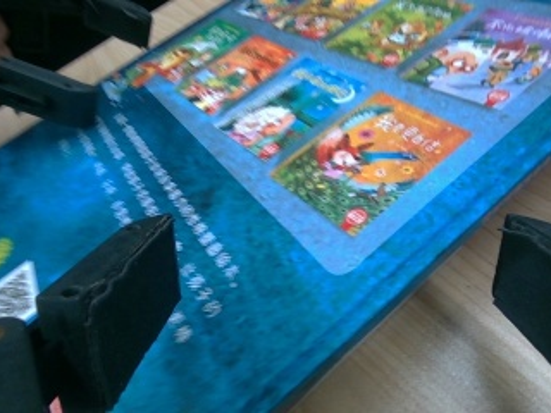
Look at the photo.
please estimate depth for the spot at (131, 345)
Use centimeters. 7.2 cm
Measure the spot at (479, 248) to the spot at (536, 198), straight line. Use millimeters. 32 mm
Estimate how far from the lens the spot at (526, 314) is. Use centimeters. 7.5 cm
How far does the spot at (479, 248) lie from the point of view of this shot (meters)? 0.136 m
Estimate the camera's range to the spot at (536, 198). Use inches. 5.5 in
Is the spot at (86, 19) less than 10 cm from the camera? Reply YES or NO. NO
